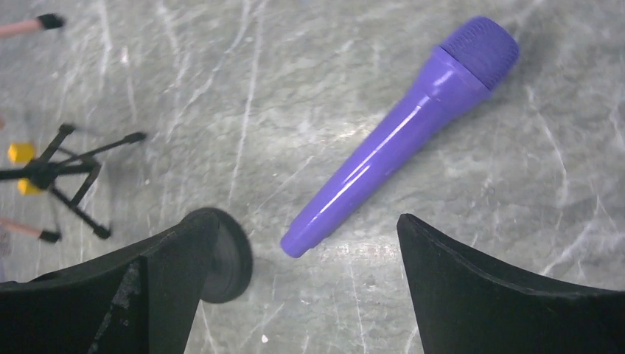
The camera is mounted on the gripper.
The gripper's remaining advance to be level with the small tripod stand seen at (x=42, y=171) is 0.161 m.
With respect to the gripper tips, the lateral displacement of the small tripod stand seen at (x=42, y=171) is 0.321 m to the left.
